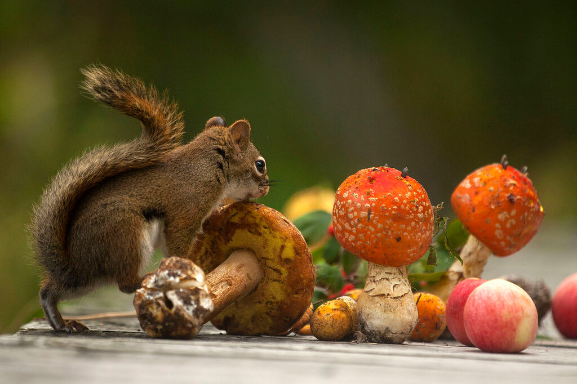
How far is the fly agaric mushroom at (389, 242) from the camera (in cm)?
486.3
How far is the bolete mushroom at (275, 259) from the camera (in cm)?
488.1
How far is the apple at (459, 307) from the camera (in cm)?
488.5
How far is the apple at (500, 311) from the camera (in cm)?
483.1
